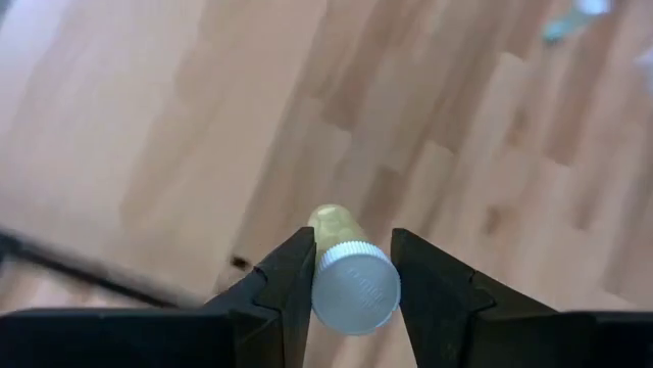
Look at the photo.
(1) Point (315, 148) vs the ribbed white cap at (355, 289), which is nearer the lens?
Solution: the ribbed white cap at (355, 289)
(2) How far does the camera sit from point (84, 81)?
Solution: 217 millimeters
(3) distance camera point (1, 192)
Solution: 210 millimeters
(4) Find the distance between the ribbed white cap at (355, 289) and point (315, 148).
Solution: 298 millimeters
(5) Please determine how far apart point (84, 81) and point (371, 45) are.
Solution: 292 millimeters
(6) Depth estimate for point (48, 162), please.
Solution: 213 millimeters
